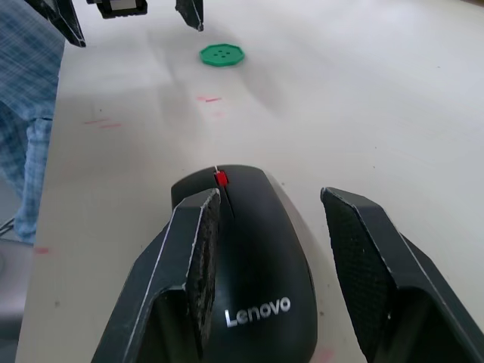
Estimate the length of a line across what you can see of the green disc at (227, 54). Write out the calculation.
True span ≈ 4.8 cm
Edges: (200, 57), (243, 53)
Apparent span = √((243 − 200)² + (57 − 53)²) = 43 px
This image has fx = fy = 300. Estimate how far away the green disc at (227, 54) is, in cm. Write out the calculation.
Depth = focal length × true span ÷ apparent span = 300 × 4.8 ÷ 43 = 33.5 cm
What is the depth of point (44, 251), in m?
0.165
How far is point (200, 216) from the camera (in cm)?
7.3
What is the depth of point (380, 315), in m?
0.062
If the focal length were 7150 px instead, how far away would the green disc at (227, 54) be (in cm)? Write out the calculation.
Depth = focal length × true span ÷ apparent span = 7150 × 4.8 ÷ 43 = 798.1 cm
